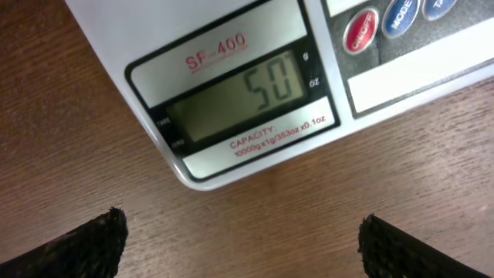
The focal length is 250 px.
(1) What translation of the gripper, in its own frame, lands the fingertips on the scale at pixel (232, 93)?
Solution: Shift 5 mm left, 46 mm up and 23 mm forward.
